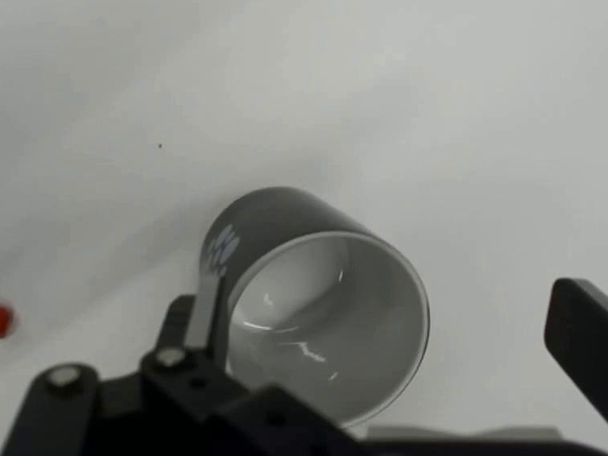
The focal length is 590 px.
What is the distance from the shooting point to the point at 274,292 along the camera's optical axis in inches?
12.50

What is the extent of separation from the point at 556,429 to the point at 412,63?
24.8cm

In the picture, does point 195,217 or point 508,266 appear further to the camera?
point 508,266

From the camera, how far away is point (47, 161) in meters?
0.279

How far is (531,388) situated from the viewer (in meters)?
0.371

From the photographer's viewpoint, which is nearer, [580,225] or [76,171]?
[76,171]

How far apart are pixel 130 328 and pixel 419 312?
156 millimetres

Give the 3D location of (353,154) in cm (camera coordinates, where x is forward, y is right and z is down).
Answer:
(31.2, 2.6, -3.9)

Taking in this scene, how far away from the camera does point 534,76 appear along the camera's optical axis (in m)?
0.324

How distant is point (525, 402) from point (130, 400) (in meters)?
0.323

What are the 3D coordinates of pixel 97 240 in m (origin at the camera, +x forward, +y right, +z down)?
(0.293, -0.104, 0.006)

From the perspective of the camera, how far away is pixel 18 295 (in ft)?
0.952

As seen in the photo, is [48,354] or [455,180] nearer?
[48,354]

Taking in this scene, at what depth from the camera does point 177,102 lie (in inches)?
11.28

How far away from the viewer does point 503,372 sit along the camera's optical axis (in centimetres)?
36.4

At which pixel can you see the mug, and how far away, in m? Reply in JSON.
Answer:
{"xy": [281, 211], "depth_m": 0.254}

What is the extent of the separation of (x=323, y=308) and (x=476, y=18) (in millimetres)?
169

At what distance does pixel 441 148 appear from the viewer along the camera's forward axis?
32.3cm
